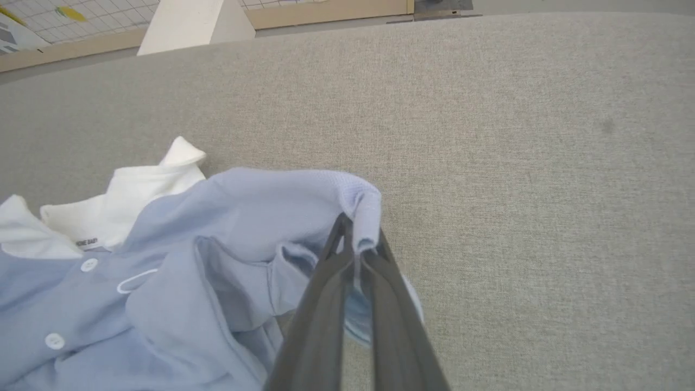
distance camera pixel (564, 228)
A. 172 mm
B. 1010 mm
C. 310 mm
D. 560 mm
A

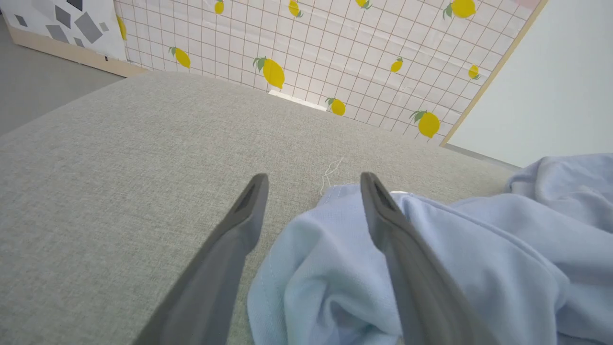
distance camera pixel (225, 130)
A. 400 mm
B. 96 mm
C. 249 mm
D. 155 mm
C

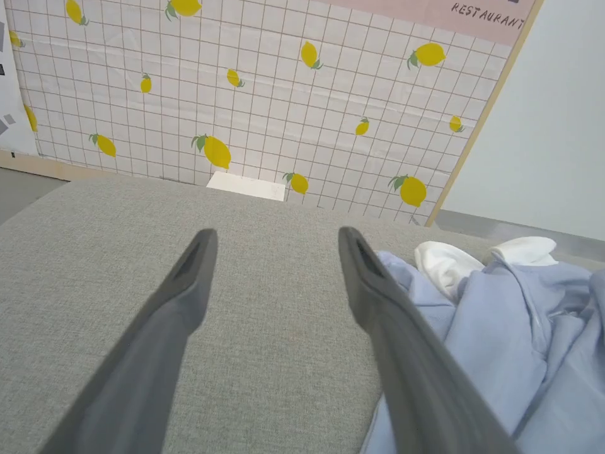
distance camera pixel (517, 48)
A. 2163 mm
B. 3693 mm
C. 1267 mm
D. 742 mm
D

